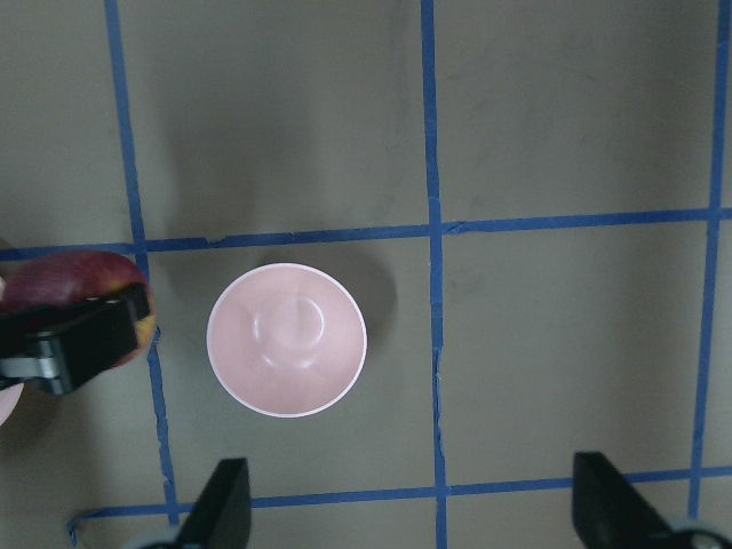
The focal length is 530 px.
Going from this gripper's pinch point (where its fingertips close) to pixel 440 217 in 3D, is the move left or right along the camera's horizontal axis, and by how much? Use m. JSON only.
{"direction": "right", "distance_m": 0.048}

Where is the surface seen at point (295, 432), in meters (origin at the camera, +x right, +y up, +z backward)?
(-0.063, -0.138, -0.467)

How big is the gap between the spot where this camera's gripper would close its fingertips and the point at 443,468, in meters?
0.34

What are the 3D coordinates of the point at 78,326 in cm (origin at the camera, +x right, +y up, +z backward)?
(-14.2, -2.5, -26.0)

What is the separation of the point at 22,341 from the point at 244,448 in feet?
0.83

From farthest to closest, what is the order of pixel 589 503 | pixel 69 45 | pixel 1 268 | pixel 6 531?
1. pixel 6 531
2. pixel 1 268
3. pixel 69 45
4. pixel 589 503

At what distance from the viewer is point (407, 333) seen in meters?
0.45

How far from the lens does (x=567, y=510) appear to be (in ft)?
1.59

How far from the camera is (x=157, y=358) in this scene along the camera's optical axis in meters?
0.45

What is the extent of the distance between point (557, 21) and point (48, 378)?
0.42m

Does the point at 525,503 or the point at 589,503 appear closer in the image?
the point at 589,503

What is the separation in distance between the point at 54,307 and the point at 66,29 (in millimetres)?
246

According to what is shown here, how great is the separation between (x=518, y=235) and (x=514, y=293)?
4.9 cm

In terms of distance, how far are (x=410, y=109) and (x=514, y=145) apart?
8.9 cm

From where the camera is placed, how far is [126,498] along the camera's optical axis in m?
0.47

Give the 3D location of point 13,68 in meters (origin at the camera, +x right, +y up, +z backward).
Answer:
(-0.274, 0.161, -0.408)

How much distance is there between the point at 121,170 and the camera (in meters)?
0.42

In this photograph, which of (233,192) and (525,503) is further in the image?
(525,503)

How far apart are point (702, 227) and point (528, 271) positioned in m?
0.15

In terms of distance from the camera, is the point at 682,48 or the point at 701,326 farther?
the point at 701,326

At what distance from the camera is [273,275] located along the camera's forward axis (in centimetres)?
41.8

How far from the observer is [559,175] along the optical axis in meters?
0.43

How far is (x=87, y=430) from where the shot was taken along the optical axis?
0.46m

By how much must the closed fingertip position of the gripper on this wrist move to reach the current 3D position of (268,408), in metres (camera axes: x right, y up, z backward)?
(-0.089, -0.045, -0.250)

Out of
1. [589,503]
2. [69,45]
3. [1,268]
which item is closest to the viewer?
[589,503]

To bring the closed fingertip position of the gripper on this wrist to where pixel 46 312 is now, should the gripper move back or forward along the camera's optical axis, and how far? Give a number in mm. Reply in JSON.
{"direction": "forward", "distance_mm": 115}

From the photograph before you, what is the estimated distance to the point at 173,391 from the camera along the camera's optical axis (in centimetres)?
45.7
